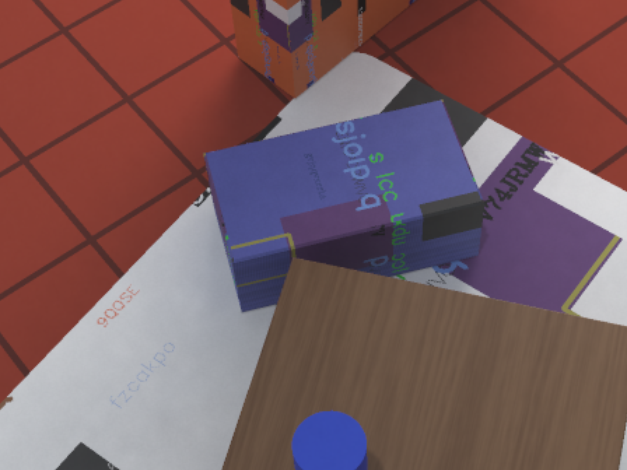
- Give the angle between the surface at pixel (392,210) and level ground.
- Around 0°
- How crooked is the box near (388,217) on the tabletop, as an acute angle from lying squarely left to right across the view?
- Around 14°
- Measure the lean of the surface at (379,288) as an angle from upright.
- Around 90°
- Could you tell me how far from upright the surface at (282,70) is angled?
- Around 0°
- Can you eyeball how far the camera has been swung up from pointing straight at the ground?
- Around 34°
